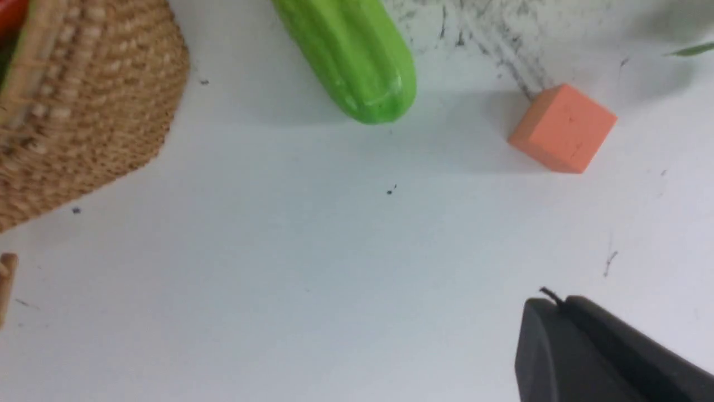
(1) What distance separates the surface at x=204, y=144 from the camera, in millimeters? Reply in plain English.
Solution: The distance from the camera to the surface at x=204, y=144 is 284 mm.
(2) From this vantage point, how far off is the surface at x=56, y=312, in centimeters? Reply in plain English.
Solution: Seen from the camera, the surface at x=56, y=312 lies at a depth of 27.7 cm.
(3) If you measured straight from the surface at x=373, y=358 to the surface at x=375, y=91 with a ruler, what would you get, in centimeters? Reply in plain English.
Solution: Straight-line distance, the surface at x=373, y=358 to the surface at x=375, y=91: 15.3 cm.
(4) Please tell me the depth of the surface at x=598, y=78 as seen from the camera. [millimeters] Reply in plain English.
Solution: The surface at x=598, y=78 appears at a camera distance of 301 mm.
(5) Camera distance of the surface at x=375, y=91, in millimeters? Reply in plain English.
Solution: The distance between the lens and the surface at x=375, y=91 is 242 mm.
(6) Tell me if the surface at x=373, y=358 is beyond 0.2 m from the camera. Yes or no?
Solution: yes
